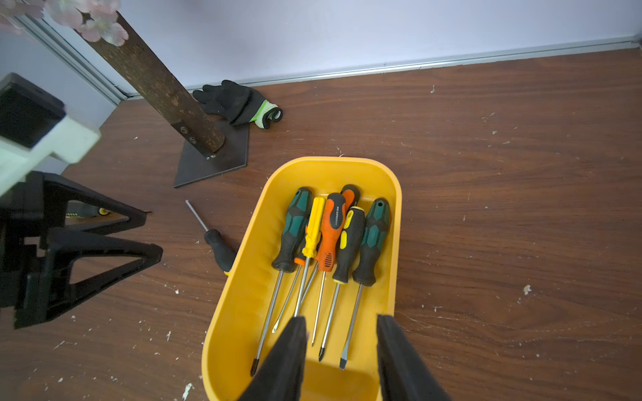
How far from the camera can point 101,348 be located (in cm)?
30.4

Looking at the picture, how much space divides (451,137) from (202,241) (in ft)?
1.366

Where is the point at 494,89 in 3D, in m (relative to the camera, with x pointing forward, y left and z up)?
(0.372, -0.269, 0.173)

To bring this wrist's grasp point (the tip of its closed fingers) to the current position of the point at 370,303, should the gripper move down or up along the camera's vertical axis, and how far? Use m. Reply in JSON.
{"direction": "down", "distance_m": 0.055}

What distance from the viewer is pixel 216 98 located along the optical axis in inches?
19.91

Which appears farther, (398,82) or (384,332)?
(398,82)

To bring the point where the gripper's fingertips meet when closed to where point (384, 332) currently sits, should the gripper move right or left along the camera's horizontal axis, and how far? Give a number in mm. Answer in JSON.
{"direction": "right", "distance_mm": 17}

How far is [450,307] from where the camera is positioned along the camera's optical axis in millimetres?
236

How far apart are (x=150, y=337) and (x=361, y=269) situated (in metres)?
0.293

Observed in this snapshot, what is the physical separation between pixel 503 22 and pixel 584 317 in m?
0.408

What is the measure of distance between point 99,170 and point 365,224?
64.3cm

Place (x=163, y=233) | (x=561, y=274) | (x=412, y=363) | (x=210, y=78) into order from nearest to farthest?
(x=412, y=363)
(x=561, y=274)
(x=163, y=233)
(x=210, y=78)

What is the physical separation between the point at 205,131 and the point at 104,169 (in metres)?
0.328

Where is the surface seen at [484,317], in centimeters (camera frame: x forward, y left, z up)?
(22.5, -15.3, -10.9)

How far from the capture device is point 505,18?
0.361 m

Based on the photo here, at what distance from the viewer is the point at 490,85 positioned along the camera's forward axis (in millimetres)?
379

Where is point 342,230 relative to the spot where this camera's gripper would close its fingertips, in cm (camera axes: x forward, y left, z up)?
(17.2, -1.4, 1.9)

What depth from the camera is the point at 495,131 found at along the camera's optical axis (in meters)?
0.330

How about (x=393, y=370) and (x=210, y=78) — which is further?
(x=210, y=78)

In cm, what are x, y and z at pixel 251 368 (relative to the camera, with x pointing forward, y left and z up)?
(24.5, 8.6, -17.0)

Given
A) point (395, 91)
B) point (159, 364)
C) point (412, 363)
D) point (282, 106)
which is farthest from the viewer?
point (282, 106)

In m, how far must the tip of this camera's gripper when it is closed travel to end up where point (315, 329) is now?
0.177

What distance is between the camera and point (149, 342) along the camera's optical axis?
0.960 ft

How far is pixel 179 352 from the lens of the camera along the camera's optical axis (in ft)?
0.909

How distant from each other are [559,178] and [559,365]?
198 millimetres

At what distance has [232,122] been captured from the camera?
1.511 ft

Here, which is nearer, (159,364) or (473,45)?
(159,364)
